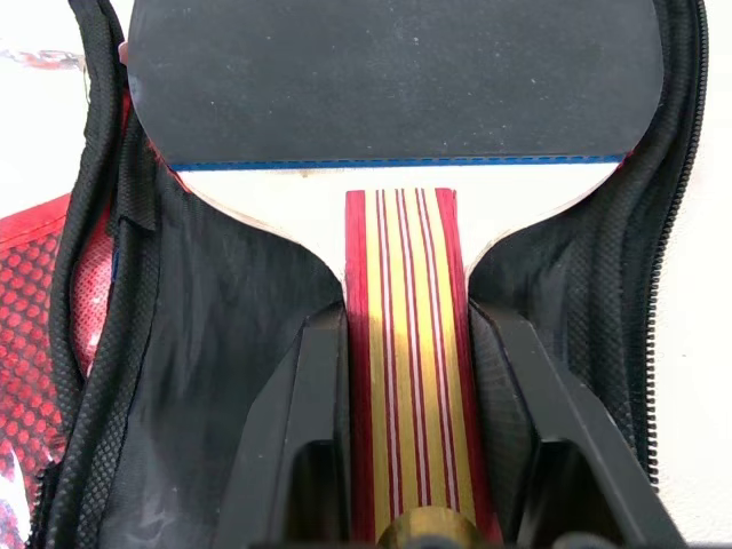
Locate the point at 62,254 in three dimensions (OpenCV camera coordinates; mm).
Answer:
(-80, -5, 120)

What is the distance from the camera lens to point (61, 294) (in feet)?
0.38

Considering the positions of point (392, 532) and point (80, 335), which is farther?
point (80, 335)

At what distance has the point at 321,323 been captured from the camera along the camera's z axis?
8.0 centimetres

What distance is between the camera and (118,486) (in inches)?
3.99

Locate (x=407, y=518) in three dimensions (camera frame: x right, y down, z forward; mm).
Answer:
(7, 38, 70)

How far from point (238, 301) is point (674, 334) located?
108 mm

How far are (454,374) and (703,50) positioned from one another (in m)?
0.13

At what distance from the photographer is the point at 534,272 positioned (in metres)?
0.11

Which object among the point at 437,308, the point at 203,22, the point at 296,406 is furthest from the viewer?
the point at 203,22

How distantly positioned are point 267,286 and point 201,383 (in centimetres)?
2.8

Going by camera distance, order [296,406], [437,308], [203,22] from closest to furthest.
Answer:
[296,406], [437,308], [203,22]

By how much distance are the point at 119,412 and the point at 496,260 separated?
9.8 cm

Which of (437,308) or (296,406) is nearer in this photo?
(296,406)

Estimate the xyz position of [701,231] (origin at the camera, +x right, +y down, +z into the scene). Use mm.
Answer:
(90, -11, 118)

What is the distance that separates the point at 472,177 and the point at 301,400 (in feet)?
0.23

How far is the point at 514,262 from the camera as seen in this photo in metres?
0.11

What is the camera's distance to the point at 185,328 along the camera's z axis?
0.373 ft

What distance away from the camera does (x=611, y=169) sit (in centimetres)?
11.0

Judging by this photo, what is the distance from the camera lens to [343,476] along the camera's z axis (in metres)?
0.06

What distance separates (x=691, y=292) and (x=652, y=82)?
0.177 ft

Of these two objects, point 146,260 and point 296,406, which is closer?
point 296,406

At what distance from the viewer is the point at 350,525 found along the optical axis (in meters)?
0.07
